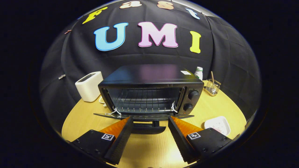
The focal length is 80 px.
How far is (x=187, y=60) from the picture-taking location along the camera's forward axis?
0.700 metres

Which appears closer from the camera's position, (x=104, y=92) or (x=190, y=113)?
(x=104, y=92)

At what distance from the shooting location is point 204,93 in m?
0.467

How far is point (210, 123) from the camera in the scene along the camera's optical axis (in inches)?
8.86

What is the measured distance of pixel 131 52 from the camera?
572 millimetres

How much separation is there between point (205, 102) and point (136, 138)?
430 mm

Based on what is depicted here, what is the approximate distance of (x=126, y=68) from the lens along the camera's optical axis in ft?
1.092

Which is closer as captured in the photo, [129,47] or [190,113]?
[190,113]

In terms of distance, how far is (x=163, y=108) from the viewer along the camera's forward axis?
295mm

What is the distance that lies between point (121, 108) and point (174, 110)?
0.701ft

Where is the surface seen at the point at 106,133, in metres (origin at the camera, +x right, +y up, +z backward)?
(-0.061, -0.073, -0.072)

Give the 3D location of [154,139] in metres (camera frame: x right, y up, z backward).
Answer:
(0.011, -0.212, -0.211)

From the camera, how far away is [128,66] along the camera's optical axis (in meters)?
0.367

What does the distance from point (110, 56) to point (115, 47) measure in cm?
10.7

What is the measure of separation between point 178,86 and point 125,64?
0.559 metres

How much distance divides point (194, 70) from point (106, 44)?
951 millimetres

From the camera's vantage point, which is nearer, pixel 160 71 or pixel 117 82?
pixel 117 82

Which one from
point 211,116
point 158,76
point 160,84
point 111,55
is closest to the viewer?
point 160,84

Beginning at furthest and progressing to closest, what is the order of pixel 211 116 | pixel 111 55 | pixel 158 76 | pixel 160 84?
pixel 111 55 → pixel 211 116 → pixel 158 76 → pixel 160 84

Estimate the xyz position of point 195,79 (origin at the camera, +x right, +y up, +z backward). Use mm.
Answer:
(141, 26, -215)

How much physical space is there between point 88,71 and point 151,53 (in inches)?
24.82

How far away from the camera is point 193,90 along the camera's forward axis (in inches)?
8.52

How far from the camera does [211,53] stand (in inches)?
26.97
